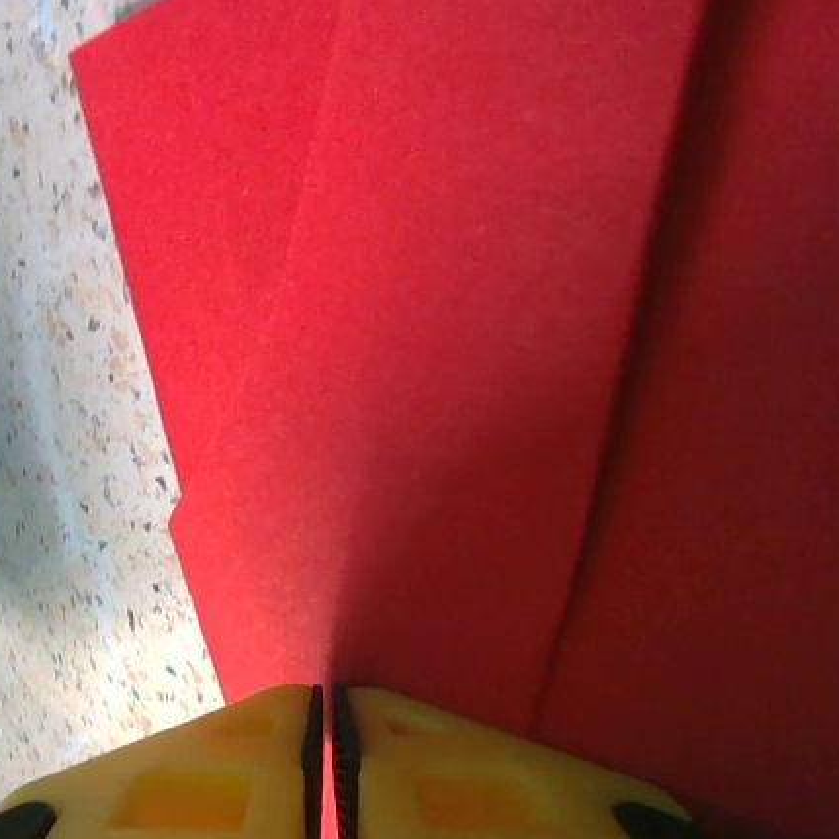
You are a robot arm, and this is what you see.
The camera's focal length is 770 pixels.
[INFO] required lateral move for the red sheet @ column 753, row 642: right
